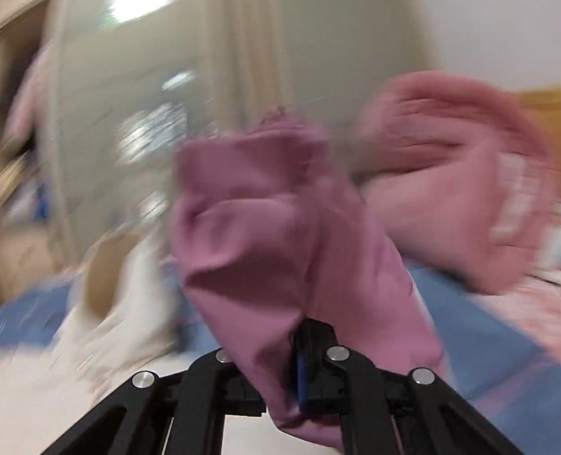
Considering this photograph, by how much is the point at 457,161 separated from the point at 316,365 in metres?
0.67

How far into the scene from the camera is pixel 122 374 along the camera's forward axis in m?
0.30

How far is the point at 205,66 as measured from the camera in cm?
91.2

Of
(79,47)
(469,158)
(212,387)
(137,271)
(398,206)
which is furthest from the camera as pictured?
(79,47)

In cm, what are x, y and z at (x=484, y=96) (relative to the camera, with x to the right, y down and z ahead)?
(55.5, -36.0, 53.8)

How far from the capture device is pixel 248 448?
17.8 centimetres

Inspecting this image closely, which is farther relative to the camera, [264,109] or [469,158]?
[264,109]

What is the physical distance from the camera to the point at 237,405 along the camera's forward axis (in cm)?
6.8

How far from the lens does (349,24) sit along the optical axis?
3.169 feet

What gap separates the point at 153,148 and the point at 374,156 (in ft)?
2.62

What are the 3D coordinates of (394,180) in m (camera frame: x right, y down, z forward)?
(0.324, -0.134, 0.733)

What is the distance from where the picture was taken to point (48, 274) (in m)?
0.97

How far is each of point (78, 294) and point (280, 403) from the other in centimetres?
47.4

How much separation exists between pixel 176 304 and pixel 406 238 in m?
0.53

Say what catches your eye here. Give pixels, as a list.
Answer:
- pink sleeve cuff (278, 226)

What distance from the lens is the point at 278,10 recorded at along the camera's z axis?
904 mm

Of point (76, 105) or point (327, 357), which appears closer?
point (327, 357)

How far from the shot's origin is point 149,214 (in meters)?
0.99
